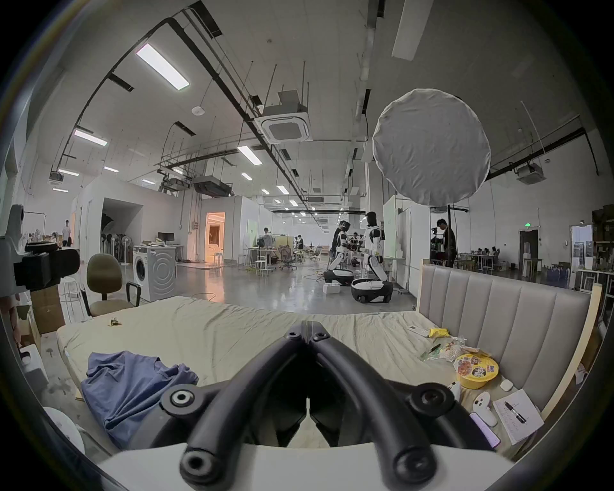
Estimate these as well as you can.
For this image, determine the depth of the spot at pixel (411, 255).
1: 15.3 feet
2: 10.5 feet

2: 10.5 feet

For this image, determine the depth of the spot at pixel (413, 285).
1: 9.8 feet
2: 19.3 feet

1: 9.8 feet

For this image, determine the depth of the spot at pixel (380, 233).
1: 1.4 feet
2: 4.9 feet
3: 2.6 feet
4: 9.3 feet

4: 9.3 feet

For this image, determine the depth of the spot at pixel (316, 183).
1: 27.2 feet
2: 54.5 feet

1: 27.2 feet

